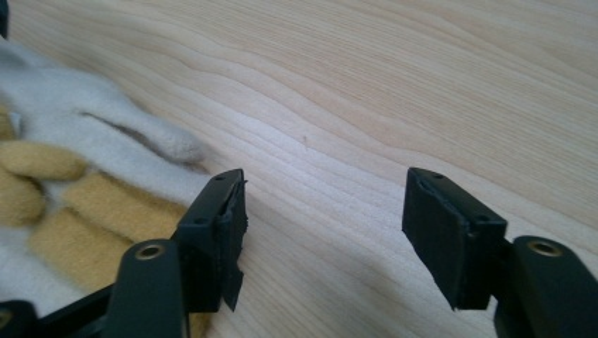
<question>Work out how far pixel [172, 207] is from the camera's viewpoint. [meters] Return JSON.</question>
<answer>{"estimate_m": 0.114}</answer>
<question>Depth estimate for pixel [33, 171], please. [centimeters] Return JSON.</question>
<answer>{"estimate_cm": 11.9}</answer>
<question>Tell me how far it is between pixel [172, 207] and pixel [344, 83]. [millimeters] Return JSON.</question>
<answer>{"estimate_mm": 119}</answer>
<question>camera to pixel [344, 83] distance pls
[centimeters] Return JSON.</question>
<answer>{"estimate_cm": 18.1}</answer>
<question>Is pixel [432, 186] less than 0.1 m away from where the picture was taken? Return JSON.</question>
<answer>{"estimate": true}</answer>
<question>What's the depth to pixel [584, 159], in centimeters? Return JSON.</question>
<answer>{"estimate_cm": 14.5}</answer>
